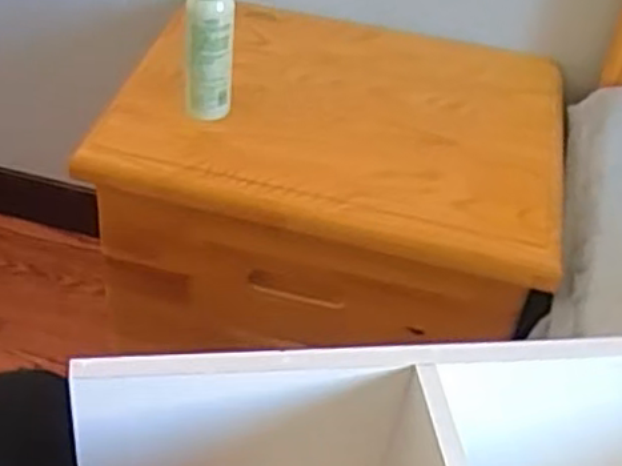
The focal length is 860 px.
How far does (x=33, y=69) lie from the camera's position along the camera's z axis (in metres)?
1.333

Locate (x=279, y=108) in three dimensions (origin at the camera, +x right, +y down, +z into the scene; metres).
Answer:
(-0.033, -0.126, 0.857)

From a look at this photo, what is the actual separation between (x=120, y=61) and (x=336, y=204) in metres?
0.644

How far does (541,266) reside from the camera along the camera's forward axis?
0.741m

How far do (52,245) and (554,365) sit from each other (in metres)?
0.958

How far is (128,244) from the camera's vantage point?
32.81 inches

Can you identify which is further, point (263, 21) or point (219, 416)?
point (263, 21)

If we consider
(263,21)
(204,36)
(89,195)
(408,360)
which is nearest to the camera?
(408,360)

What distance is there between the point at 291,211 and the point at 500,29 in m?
0.469

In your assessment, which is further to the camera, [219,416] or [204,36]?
[204,36]

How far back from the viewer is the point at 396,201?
76.6cm

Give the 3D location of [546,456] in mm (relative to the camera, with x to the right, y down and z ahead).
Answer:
(143, 135, 570)

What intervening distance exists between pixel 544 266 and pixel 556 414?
0.228 metres

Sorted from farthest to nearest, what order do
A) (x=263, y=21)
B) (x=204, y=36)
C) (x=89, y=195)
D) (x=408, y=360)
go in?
1. (x=89, y=195)
2. (x=263, y=21)
3. (x=204, y=36)
4. (x=408, y=360)

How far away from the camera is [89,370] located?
452 millimetres

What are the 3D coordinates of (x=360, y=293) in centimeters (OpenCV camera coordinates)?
(4.3, 5.3, 80.7)

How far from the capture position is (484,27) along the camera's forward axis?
42.14 inches

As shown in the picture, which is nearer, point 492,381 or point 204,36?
point 492,381

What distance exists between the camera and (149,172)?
2.525 ft

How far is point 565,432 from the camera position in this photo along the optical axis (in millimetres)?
552

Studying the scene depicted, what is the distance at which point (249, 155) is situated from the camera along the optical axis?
2.625 feet

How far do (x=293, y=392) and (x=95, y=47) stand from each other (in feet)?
3.012

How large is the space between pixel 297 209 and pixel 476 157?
177 millimetres
